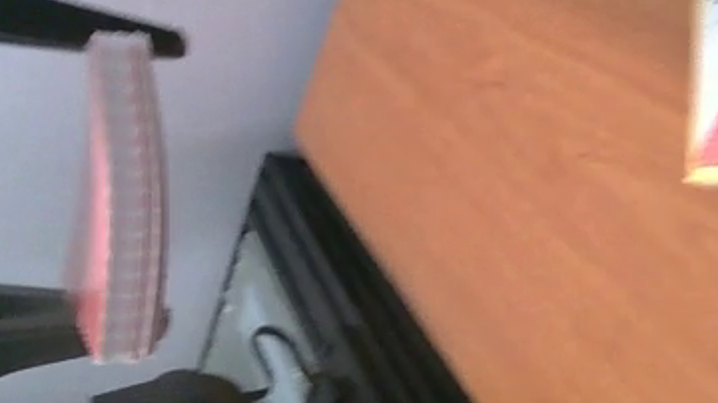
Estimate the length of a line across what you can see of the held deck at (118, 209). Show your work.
Physical size ~ 6.1 cm
Edge pixels: (118, 34), (118, 362)
Size in the image = 362 - 34 = 328 px
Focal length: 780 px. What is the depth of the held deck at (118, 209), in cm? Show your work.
Depth = focal length * physical size / size in the image = 780 * 6.1 / 328 = 14.5 cm
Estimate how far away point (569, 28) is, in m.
0.333
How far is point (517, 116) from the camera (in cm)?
35.5
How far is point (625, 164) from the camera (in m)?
0.295
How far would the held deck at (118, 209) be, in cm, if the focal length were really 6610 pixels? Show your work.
Depth = focal length * physical size / size in the image = 6610 * 6.1 / 328 = 122.9 cm
